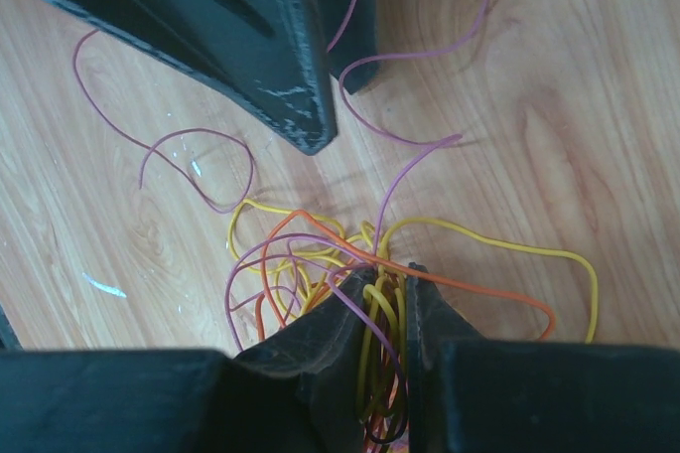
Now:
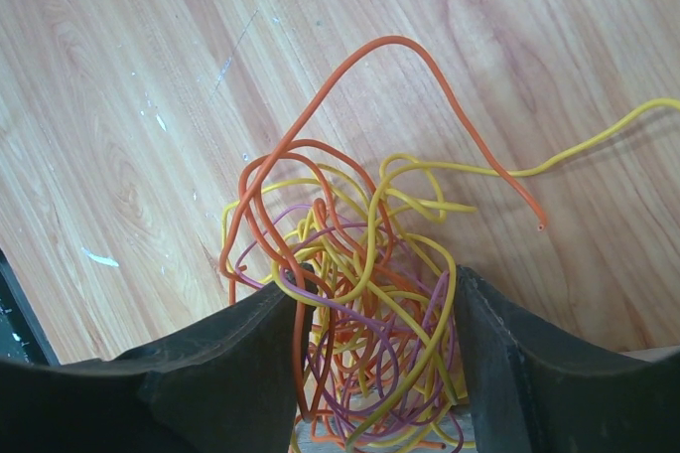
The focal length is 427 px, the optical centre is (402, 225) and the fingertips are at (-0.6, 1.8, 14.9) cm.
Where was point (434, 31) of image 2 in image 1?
[509, 143]
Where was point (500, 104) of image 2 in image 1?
[564, 219]
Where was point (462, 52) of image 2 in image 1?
[534, 166]
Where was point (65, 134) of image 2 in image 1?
[76, 159]
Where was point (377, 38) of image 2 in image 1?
[451, 135]
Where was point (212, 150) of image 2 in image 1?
[253, 205]
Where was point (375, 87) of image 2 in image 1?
[441, 180]
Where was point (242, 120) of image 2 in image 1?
[292, 183]
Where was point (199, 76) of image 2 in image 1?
[247, 132]
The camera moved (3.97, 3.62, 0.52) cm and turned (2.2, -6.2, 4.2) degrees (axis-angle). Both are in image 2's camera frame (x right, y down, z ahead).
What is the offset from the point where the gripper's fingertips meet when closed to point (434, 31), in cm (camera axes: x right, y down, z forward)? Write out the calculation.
Same point in image 1: (509, 143)
Lens distortion: small
Without the rotation = (509, 143) rotated by (-2.2, 6.2, -4.2) degrees = (553, 148)
Disparity in x = 553 - 434 = 119 px
Pixels from centre = 553 - 402 = 151 px
Depth = (focal length * move right - pixels from centre * move ahead) / disparity = (427 * 3.97 - 151 * 0.52) / 119 = (1695.19 - 78.52) / 119 = 1616.67 / 119 = 13.6 cm
Right of the camera = (x - centre x) * depth / focal length = (434 - 402) * 13.6 / 427 = 1.0 cm
Down from the camera = (y - centre y) * depth / focal length = (31 - 225) * 13.6 / 427 = -6.2 cm
From the fingertips = (right, down, depth) - fingertips = (1.0, -6.2, 13.6) - (-0.6, 1.8, 14.9) = (1.6, -8.0, -1.3) cm
Would the fingertips close on that exact spot? no
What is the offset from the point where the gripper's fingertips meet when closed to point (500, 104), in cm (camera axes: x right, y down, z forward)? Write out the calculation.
Same point in image 1: (564, 219)
Lens distortion: small
Without the rotation = (564, 219) rotated by (-2.2, 6.2, -4.2) degrees = (619, 221)
Disparity in x = 619 - 500 = 119 px
Pixels from centre = 619 - 402 = 217 px
Depth = (focal length * move right - pixels from centre * move ahead) / disparity = (427 * 3.97 - 217 * 0.52) / 119 = (1695.19 - 112.84) / 119 = 1582.35 / 119 = 13.3 cm
Right of the camera = (x - centre x) * depth / focal length = (500 - 402) * 13.3 / 427 = 3.1 cm
Down from the camera = (y - centre y) * depth / focal length = (104 - 225) * 13.3 / 427 = -3.8 cm
From the fingertips = (right, down, depth) - fingertips = (3.1, -3.8, 13.3) - (-0.6, 1.8, 14.9) = (3.7, -5.6, -1.6) cm
Would the fingertips close on that exact spot? no
